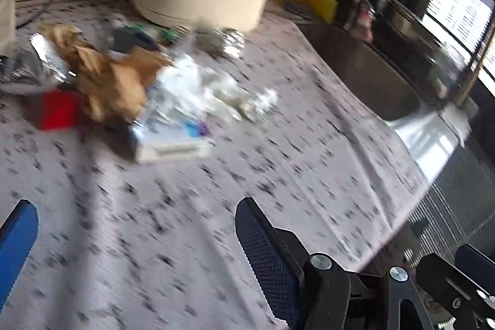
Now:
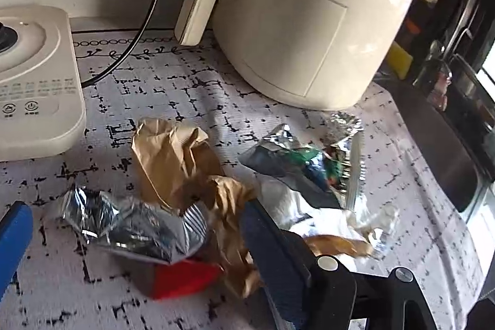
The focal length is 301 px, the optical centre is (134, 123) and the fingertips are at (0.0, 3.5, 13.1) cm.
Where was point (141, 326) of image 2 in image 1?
[32, 146]
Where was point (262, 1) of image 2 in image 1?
out of view
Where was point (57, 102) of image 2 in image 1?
out of view
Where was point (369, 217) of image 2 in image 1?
[238, 92]
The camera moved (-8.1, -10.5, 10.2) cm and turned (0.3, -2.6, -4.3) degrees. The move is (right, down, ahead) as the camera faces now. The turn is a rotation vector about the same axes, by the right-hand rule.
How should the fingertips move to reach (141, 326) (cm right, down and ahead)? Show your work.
In image 1: (32, 146)
Lens distortion: too large to triangulate
Depth ≈ 14.7 cm
Right of the camera ≈ 0.4 cm
Down from the camera ≈ 11.9 cm
From the fingertips = (right, down, depth) - fingertips = (0.4, 11.9, 14.7) - (0.0, 3.5, 13.1) = (0.4, 8.4, 1.6) cm
Would closing now pinch that exact spot? no
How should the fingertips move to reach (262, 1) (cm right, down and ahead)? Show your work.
In image 1: out of view, so can't triangulate
Depth ≈ 26.6 cm
Right of the camera ≈ 12.9 cm
Down from the camera ≈ -12.3 cm
From the fingertips = (right, down, depth) - fingertips = (12.9, -12.3, 26.6) - (0.0, 3.5, 13.1) = (12.9, -15.8, 13.5) cm
Would closing now pinch that exact spot? no
